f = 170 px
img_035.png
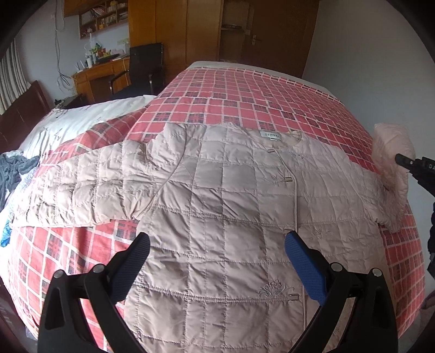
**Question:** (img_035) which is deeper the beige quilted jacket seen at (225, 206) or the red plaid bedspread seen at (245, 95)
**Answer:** Farther: the red plaid bedspread

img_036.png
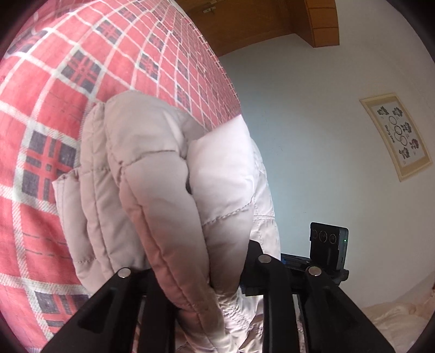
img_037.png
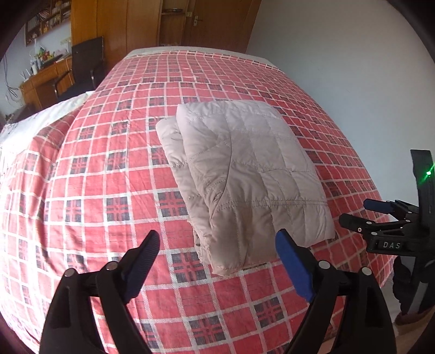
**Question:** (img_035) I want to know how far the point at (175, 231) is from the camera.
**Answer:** That's 211 millimetres.

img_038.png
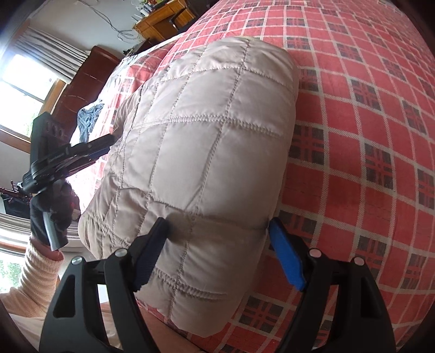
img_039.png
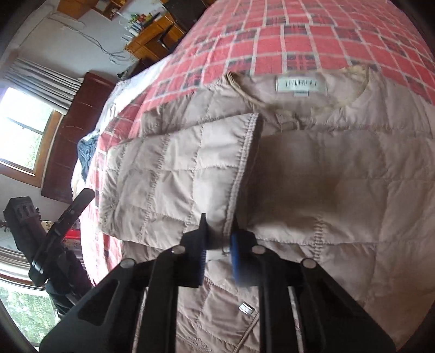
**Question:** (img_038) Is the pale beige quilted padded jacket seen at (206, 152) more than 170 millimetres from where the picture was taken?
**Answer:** no

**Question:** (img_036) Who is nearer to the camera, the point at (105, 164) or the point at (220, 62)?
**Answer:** The point at (105, 164), I think.

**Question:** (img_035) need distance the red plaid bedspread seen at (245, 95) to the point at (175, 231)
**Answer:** About 520 millimetres apart.

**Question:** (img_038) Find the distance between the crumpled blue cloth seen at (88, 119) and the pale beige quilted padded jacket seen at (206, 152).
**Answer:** Estimated: 2058 millimetres.

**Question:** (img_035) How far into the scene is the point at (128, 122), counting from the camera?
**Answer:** Approximately 414 millimetres.

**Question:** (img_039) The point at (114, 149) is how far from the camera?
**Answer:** About 250 millimetres from the camera.

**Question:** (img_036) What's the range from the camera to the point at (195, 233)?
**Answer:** Roughly 73 millimetres from the viewpoint.

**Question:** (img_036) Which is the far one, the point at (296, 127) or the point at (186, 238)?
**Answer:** I think the point at (296, 127).

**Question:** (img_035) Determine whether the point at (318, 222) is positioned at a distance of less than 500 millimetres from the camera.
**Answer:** yes

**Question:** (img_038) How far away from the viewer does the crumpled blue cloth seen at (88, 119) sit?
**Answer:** 1386 millimetres, roughly.

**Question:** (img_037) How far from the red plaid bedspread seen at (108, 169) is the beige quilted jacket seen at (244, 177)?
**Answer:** About 248 millimetres apart.

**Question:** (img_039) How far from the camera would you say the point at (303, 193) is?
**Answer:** I'd estimate 108 millimetres.

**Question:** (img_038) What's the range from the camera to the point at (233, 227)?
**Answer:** Around 107 millimetres.

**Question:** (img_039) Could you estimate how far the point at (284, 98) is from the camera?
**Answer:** 156 millimetres from the camera.

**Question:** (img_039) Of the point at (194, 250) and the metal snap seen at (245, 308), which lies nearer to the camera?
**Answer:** The nearer one is the point at (194, 250).

